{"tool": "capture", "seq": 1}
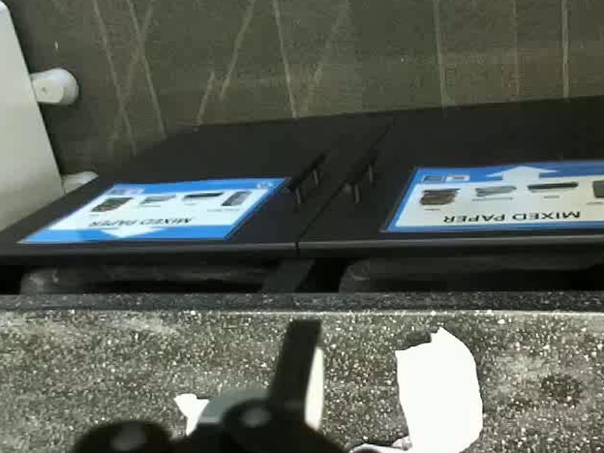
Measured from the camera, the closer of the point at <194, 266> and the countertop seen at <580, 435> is the countertop seen at <580, 435>.
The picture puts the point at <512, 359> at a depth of 0.563 m.
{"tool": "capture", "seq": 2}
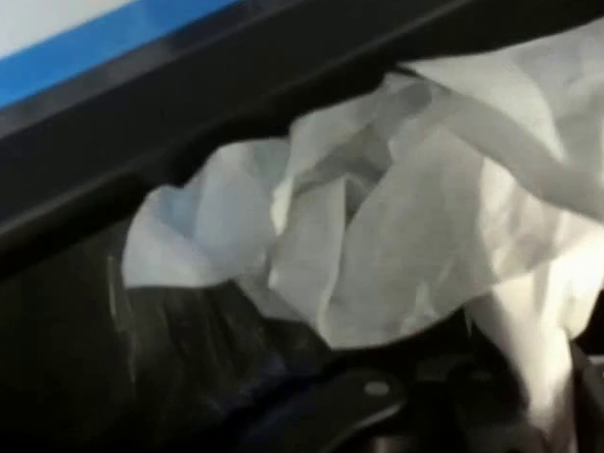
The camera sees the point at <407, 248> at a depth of 0.135 m.
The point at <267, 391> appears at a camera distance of 0.526 m.
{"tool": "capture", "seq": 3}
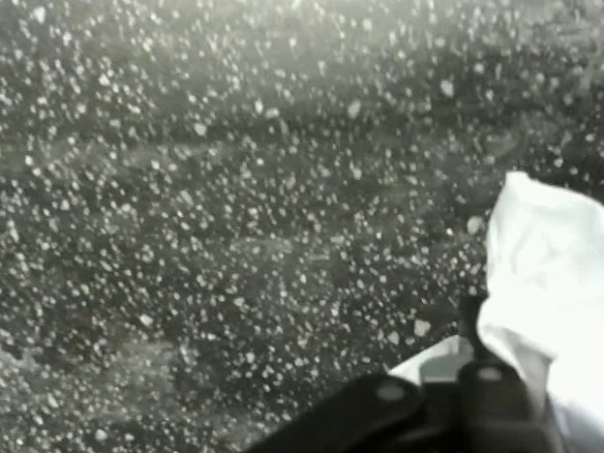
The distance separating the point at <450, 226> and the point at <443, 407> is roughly 0.097 m.
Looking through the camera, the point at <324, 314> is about 0.226 m away.
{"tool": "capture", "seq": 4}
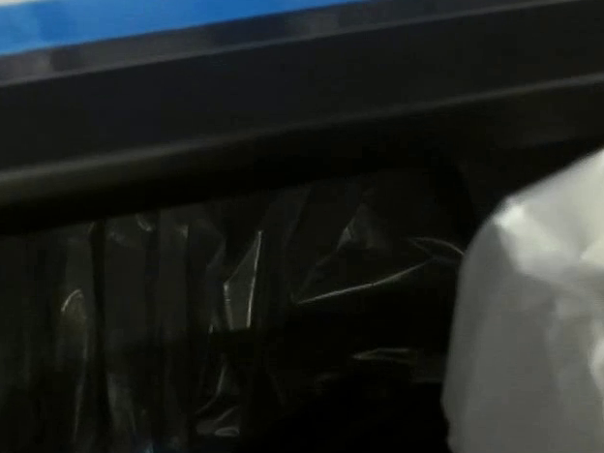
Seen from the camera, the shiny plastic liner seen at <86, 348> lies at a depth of 0.491 m.
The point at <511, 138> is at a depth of 0.129 m.
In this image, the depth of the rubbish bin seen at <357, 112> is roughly 0.123 m.
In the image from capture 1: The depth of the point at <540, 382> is 0.562 m.
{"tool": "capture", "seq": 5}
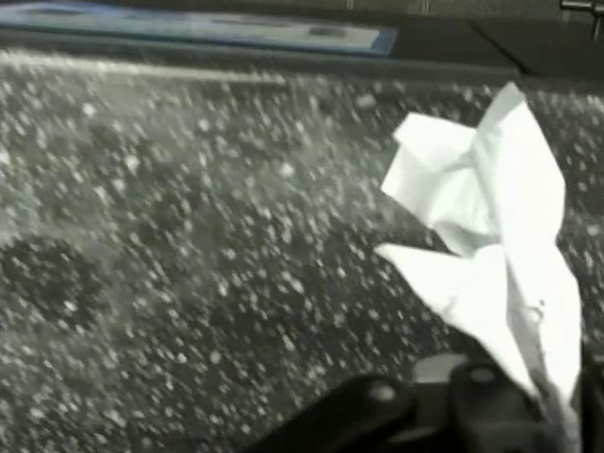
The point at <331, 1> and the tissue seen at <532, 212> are 0.948 m apart.
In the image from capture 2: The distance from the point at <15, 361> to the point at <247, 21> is 0.188 m.
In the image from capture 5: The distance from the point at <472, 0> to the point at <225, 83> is 0.869 m.
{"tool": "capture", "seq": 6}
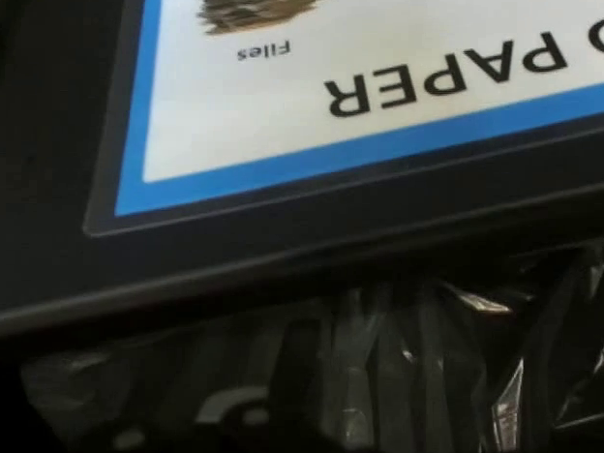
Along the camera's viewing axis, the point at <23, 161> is 0.221 m out.
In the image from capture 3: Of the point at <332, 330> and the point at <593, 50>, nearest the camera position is the point at <593, 50>.
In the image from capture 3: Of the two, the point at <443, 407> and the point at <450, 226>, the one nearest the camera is the point at <443, 407>.
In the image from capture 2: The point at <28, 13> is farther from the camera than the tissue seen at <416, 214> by 0.025 m.
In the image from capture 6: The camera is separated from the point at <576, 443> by 0.490 m.
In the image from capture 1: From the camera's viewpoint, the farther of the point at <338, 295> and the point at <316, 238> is the point at <316, 238>.
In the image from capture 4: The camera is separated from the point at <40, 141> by 0.124 m.
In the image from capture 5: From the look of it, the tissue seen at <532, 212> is 0.136 m from the camera.
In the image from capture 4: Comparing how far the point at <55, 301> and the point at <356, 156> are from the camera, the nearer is the point at <356, 156>.
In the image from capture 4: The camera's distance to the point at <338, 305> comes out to 0.501 m.
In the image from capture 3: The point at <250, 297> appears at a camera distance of 0.232 m.
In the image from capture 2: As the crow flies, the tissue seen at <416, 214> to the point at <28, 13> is 0.093 m.
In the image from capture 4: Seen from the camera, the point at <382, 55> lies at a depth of 0.127 m.
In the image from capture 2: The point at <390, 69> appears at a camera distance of 0.161 m.
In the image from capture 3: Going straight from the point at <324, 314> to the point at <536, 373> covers 0.107 m.
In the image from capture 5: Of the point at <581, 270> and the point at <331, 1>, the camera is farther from the point at <331, 1>.
